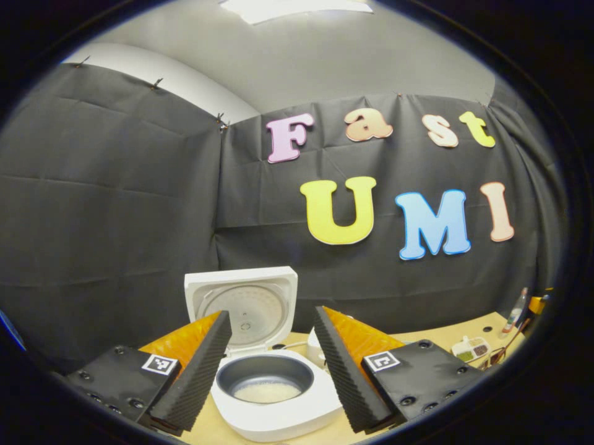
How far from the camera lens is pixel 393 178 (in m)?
0.829

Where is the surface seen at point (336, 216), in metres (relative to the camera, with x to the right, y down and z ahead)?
(0.187, -0.034, 0.906)

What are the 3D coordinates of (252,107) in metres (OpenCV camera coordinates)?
(-0.658, -2.150, 2.677)

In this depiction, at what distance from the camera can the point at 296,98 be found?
2.409 m

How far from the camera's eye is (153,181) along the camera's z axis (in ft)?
2.489

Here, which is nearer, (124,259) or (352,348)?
(352,348)

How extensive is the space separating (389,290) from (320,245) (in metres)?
0.402

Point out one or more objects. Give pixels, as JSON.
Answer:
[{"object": "white rice cooker", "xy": [276, 410]}, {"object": "grey inner pot", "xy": [265, 383]}]

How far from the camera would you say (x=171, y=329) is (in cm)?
70.8

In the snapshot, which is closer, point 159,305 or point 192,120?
point 159,305

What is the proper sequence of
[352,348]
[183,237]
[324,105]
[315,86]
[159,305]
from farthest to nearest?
[315,86] > [324,105] > [183,237] > [159,305] > [352,348]

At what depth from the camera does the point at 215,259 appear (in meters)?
1.108

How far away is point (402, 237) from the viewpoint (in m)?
0.783

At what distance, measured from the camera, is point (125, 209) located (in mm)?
603

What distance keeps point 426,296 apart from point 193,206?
1303mm

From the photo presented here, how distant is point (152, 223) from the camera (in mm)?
741

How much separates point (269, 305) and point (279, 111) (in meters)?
1.300

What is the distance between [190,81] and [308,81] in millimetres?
1507
